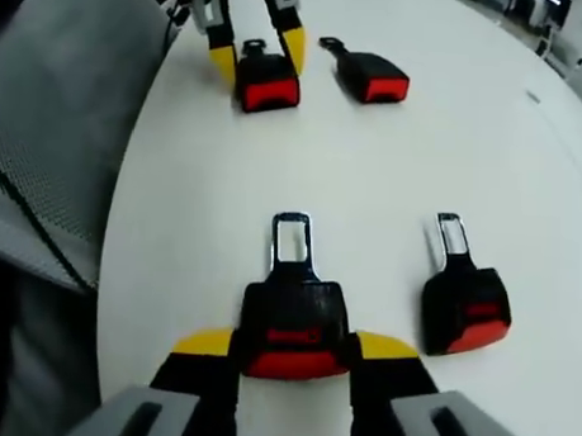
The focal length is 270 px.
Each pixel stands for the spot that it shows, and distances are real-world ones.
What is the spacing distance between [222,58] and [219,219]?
14.9cm

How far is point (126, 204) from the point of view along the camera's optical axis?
0.167 metres

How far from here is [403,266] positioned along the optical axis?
153mm

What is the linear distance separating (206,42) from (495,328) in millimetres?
420

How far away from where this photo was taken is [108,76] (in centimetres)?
20.8

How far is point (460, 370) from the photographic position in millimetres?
119

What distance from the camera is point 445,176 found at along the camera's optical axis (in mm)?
190

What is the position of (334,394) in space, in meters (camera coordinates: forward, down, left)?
(0.116, 0.092, -0.023)

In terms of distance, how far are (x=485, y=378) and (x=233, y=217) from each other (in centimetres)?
19.8

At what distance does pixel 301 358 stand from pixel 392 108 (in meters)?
0.225

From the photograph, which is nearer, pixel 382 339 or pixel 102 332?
pixel 382 339

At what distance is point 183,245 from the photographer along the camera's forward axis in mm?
154

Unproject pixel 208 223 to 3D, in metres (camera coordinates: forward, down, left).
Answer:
(0.162, 0.004, 0.051)

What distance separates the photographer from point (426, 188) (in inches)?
7.21

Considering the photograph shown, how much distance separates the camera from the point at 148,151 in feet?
0.629

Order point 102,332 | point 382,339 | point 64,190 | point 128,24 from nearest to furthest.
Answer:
1. point 382,339
2. point 102,332
3. point 64,190
4. point 128,24

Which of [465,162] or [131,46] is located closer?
[465,162]

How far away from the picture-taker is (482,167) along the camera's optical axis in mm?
200

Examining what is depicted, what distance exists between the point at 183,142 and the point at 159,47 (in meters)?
0.253

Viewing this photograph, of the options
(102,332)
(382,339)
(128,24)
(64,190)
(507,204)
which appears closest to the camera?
(382,339)

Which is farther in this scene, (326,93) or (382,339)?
(326,93)

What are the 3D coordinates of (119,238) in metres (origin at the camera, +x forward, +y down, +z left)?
(0.154, 0.014, 0.114)
